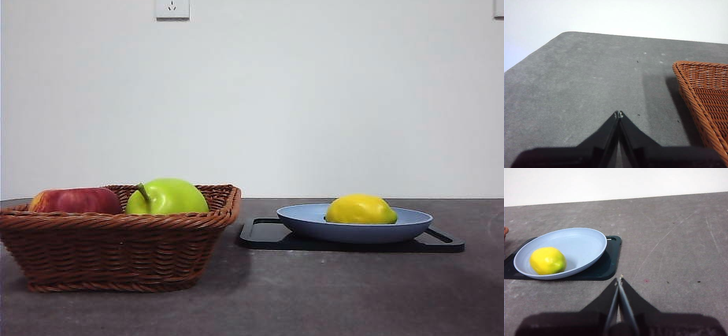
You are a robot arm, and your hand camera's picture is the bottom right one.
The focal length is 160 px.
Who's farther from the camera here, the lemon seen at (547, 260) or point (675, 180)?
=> point (675, 180)
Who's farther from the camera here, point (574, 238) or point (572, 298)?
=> point (574, 238)
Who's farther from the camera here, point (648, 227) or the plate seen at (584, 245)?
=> point (648, 227)
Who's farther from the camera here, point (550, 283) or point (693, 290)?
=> point (550, 283)
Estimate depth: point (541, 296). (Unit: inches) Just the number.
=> 11.0
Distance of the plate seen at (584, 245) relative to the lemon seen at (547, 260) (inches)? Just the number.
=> 4.9
